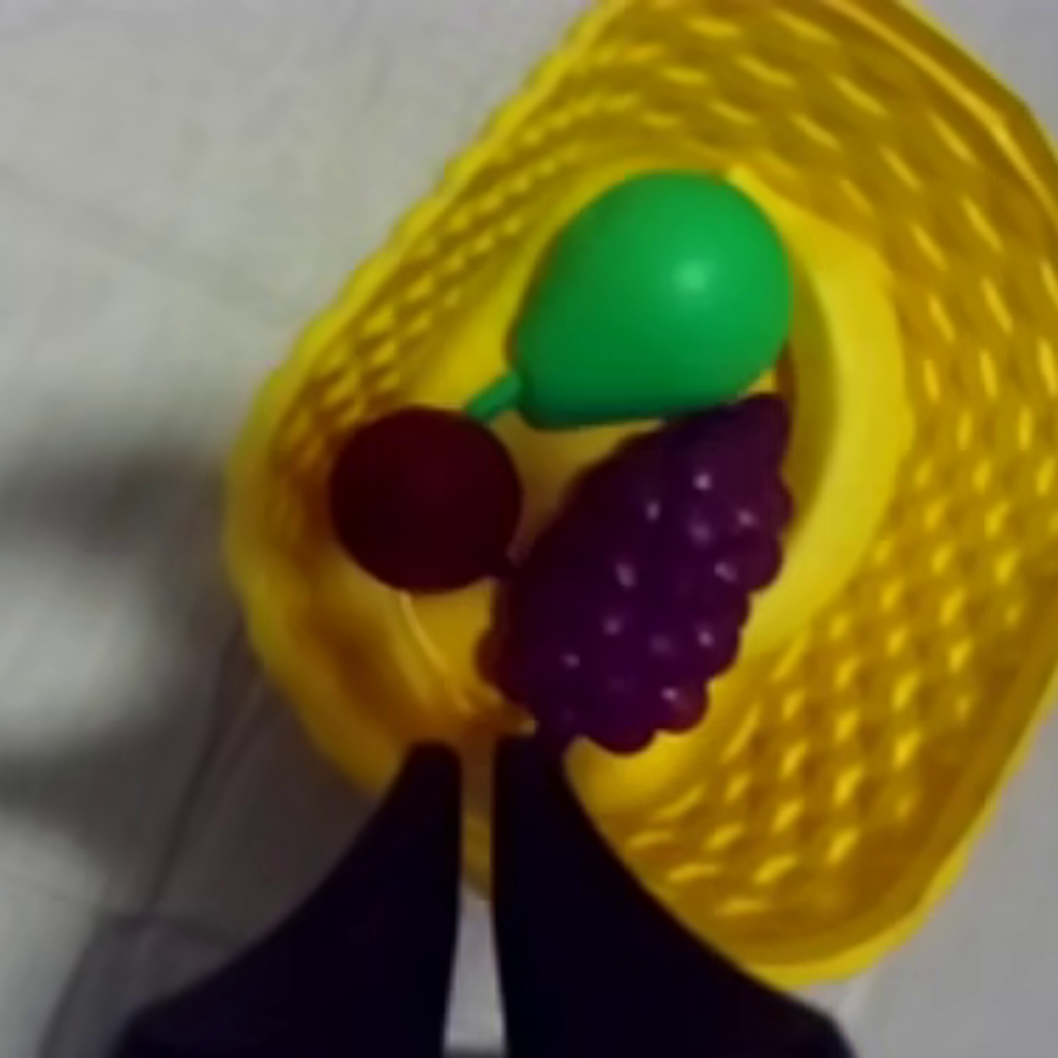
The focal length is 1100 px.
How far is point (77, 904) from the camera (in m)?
0.261
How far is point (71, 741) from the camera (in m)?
0.264
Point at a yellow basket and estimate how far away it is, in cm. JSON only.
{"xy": [1005, 564], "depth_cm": 27.0}
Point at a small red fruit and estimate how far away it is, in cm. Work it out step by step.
Location: (426, 499)
Edge pixels: (424, 409), (424, 592)
Apparent span = 592 − 409 = 183 px
Real span ≈ 4.4 cm
Depth = focal length × real span ÷ apparent span = 1100 × 4.4 ÷ 183 = 26.4 cm
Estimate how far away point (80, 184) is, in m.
0.272
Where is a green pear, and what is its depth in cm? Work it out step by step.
Location: (651, 299)
Edge pixels: (519, 309), (791, 280)
Apparent span = √((791 − 519)² + (309 − 280)²) = 274 px
Real span ≈ 7.0 cm
Depth = focal length × real span ÷ apparent span = 1100 × 7.0 ÷ 274 = 28.1 cm
